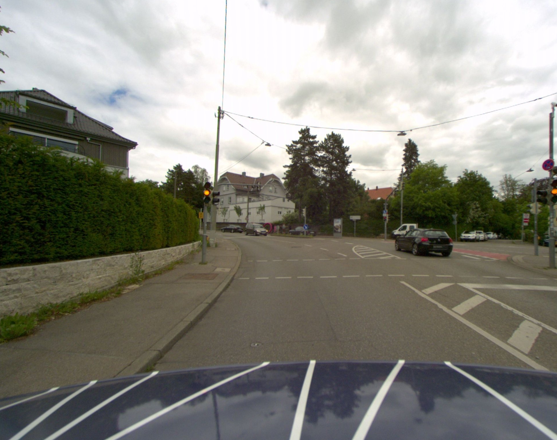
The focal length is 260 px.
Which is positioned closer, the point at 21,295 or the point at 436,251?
the point at 21,295

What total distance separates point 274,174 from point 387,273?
64.4m

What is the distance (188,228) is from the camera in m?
15.6

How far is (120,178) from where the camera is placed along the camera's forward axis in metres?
8.09

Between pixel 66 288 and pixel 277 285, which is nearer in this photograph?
pixel 66 288

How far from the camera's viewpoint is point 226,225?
5851 cm

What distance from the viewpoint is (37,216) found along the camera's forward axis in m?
5.47

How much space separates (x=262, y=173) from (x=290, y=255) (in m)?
62.1

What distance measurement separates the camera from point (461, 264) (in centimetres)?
1041

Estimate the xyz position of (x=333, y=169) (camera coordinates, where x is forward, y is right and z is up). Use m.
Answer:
(38.90, 8.58, 7.49)

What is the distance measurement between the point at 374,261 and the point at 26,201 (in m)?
11.0

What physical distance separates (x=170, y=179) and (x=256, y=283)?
83817mm

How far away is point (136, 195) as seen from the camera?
911 cm

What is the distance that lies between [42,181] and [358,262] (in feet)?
33.3

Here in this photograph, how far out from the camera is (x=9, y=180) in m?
4.99

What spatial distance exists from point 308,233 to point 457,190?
847 inches

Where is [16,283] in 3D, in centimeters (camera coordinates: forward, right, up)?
(465, -399, -99)

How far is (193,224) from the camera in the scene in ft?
57.1

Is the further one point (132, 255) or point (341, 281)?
point (132, 255)

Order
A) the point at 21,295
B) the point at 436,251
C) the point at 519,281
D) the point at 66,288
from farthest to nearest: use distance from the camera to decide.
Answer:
the point at 436,251, the point at 519,281, the point at 66,288, the point at 21,295

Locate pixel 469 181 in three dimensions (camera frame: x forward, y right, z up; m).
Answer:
(38.71, 31.02, 6.25)

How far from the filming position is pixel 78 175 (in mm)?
6422

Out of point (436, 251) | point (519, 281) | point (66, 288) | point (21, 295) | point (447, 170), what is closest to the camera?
point (21, 295)
